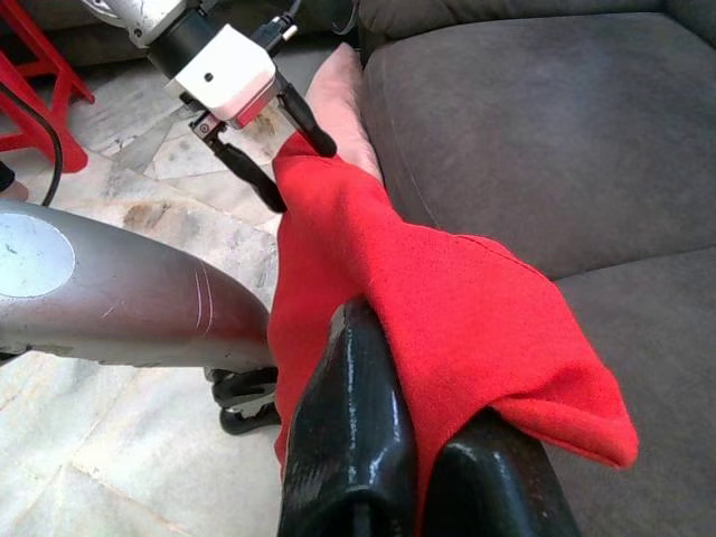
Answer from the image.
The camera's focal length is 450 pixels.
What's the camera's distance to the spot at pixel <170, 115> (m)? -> ~1.287 meters
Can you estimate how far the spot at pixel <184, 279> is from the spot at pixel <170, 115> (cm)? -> ~112.1 centimeters
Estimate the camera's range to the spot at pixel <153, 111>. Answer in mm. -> ~1301 millimeters
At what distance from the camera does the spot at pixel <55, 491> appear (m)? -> ~0.771 meters
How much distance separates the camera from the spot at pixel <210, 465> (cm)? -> ~77.6 centimeters
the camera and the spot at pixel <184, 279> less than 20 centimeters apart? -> no
